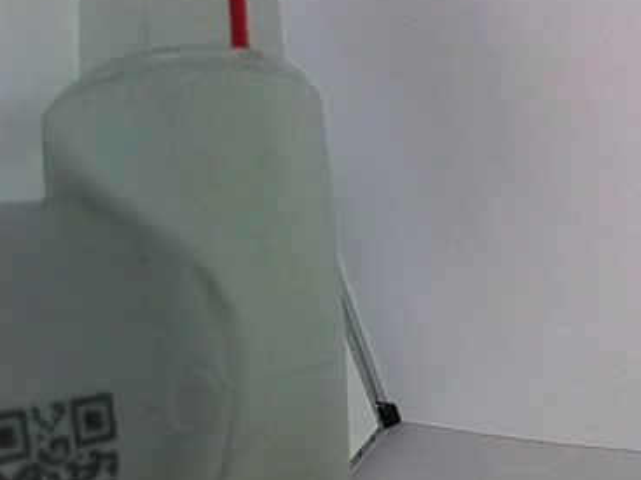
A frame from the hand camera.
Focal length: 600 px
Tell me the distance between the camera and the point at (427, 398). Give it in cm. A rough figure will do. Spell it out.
seventy-three centimetres
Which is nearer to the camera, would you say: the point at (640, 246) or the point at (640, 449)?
the point at (640, 246)
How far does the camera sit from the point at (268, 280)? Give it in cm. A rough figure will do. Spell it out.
six centimetres
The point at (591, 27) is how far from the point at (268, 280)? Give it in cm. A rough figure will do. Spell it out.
forty-seven centimetres
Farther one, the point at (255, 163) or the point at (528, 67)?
the point at (528, 67)
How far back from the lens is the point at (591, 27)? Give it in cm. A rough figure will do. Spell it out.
forty-three centimetres
